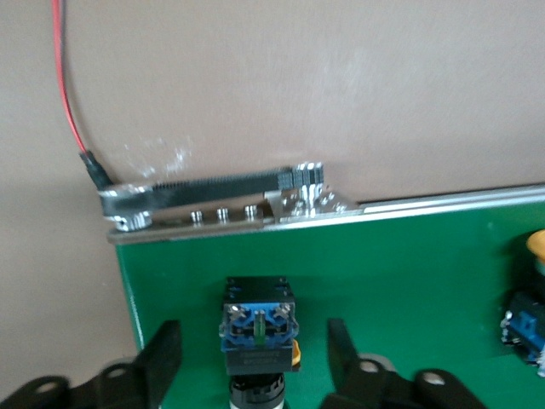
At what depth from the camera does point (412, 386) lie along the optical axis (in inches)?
4.15

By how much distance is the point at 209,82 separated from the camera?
217 millimetres

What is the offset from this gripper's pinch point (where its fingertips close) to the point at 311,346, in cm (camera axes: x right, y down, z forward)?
(3.1, 1.7, 2.5)

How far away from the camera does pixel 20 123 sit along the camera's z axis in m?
0.211

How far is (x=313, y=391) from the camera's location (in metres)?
0.196

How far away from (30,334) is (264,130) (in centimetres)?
22.9

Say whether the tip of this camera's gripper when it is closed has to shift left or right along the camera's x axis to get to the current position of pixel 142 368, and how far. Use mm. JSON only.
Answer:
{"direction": "left", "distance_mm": 37}

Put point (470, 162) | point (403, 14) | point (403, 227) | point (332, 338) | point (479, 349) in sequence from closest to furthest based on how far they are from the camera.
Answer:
1. point (332, 338)
2. point (403, 227)
3. point (479, 349)
4. point (403, 14)
5. point (470, 162)

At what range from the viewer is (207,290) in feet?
0.581

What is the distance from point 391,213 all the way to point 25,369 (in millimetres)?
288

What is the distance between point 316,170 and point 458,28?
0.480ft

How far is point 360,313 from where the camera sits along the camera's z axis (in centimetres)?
18.8

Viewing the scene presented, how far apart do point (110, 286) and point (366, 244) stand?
0.186 meters

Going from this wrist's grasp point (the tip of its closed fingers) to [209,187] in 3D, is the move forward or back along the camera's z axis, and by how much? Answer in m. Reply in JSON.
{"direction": "forward", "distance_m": 0.020}

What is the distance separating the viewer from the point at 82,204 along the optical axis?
226mm

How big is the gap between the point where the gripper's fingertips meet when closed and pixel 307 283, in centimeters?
3.9

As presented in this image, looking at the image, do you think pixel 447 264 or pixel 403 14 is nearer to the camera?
pixel 447 264

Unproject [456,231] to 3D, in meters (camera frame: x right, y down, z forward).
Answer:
(0.101, 0.013, 0.182)

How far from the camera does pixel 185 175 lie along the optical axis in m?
0.229

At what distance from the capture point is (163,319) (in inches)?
7.05

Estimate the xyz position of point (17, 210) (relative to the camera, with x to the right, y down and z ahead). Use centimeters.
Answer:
(-17.5, 0.2, 22.3)

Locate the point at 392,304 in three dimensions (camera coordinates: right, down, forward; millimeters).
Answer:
(67, 55, 188)

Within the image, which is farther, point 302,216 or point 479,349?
point 479,349

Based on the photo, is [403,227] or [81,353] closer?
[403,227]

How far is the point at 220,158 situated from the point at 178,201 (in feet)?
0.210

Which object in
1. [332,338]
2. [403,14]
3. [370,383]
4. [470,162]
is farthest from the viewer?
[470,162]
